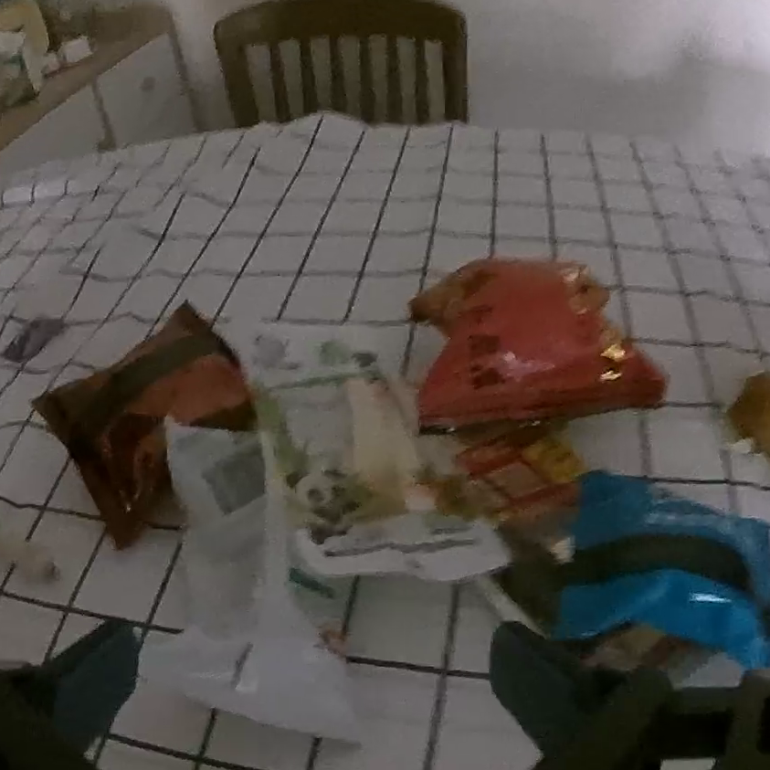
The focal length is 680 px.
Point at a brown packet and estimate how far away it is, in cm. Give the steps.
Pixel: (151, 415)
Opposite edges: (80, 473), (240, 370)
Apparent size = √((240 - 80)² + (473 - 370)²) = 190 px
Real size ≈ 8.3 cm
Distance = focal length × real size / apparent size = 680 × 8.3 / 190 = 29.7 cm
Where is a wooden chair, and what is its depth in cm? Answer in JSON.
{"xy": [341, 61], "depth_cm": 101.0}
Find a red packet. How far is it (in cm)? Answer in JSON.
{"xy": [531, 354], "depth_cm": 25.3}
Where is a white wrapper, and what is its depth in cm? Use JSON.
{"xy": [257, 655], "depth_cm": 20.9}
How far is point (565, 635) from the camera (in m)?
0.20
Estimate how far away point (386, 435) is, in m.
0.28
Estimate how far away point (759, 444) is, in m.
0.25
